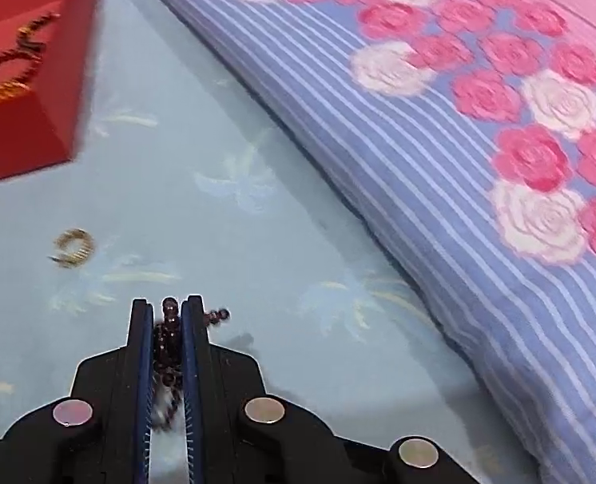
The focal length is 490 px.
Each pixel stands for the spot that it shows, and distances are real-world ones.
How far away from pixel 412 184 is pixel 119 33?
258 millimetres

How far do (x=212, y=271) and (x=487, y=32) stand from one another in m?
0.17

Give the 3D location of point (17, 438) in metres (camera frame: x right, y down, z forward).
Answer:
(-0.041, 0.032, 0.064)

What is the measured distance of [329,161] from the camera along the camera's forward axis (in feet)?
0.62

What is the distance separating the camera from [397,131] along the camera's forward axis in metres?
0.18

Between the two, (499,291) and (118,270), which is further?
(118,270)

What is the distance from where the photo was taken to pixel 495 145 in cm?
17.1

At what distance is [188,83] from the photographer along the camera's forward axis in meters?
0.27

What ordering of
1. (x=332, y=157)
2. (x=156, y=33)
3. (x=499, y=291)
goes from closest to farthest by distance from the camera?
(x=499, y=291) → (x=332, y=157) → (x=156, y=33)

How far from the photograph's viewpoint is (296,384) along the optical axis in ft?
0.54

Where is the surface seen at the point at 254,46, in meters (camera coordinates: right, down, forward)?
(-0.018, -0.092, 0.222)

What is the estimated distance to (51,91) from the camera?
8.68 inches

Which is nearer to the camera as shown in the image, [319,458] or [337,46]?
[319,458]

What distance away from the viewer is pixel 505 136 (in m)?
0.17

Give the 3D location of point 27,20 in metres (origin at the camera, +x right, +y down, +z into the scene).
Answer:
(-0.231, -0.196, 0.356)

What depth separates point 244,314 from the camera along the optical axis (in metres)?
0.18

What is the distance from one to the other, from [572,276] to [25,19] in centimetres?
44.1

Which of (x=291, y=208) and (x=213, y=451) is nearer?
(x=213, y=451)

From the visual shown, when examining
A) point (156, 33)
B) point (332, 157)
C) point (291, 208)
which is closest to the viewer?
point (332, 157)

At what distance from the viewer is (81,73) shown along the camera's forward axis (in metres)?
0.27

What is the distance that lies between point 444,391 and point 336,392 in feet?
0.12

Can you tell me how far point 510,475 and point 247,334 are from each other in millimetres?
106

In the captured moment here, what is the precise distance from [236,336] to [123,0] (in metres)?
0.31
